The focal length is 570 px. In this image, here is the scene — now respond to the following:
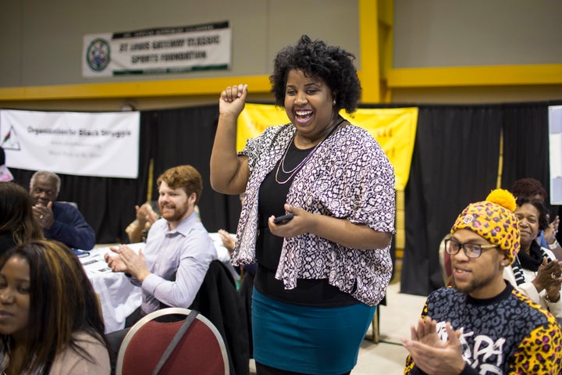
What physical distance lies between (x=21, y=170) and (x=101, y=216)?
140cm

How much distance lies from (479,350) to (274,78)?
3.39ft

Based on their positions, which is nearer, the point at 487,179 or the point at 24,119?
the point at 487,179

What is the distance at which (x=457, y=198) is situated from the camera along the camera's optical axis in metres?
6.18

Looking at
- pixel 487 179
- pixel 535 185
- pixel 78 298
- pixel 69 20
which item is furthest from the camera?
pixel 69 20

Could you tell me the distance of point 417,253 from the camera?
6.40 metres

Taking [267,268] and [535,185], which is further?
[535,185]

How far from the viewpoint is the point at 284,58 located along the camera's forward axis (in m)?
1.77

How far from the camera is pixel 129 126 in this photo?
26.2 feet

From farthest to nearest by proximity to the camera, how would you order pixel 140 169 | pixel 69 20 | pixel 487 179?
pixel 69 20 → pixel 140 169 → pixel 487 179

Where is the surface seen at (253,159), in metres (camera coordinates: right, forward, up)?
(-0.09, 1.91, 0.09)

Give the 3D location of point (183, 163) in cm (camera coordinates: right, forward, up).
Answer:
(-135, 783, 33)

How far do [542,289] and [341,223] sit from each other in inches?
54.6

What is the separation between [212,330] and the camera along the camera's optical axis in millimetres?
2010

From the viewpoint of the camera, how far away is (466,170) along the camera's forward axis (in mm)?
6156

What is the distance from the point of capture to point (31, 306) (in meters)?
1.55

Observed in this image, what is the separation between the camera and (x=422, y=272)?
6328mm

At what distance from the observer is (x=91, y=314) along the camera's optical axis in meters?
1.63

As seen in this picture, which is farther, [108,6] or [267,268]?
[108,6]

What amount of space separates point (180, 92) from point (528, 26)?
4919 millimetres

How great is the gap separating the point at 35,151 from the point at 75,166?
2.23ft

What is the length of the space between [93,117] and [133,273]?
6141 millimetres

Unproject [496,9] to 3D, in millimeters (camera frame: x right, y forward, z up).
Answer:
(2624, 6926, 2167)
